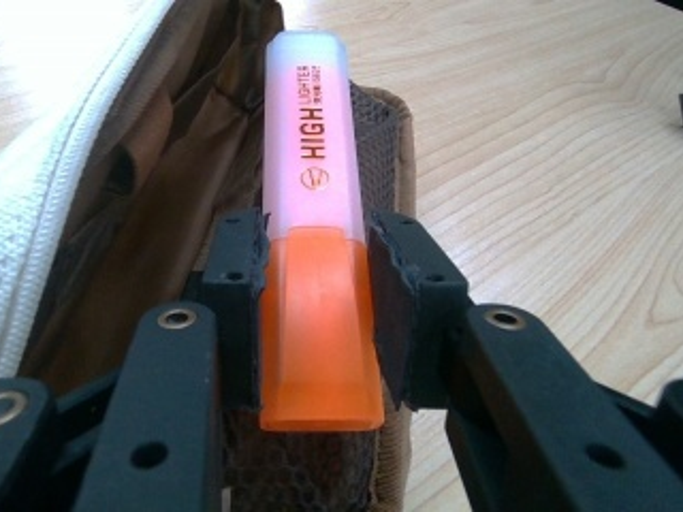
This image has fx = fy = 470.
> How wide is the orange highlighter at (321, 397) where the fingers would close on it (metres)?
About 0.020 m.
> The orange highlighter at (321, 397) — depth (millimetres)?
About 78 mm.
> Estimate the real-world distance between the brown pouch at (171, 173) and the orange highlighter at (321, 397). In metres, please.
About 0.170 m.
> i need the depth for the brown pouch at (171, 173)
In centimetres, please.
About 22.3 cm.
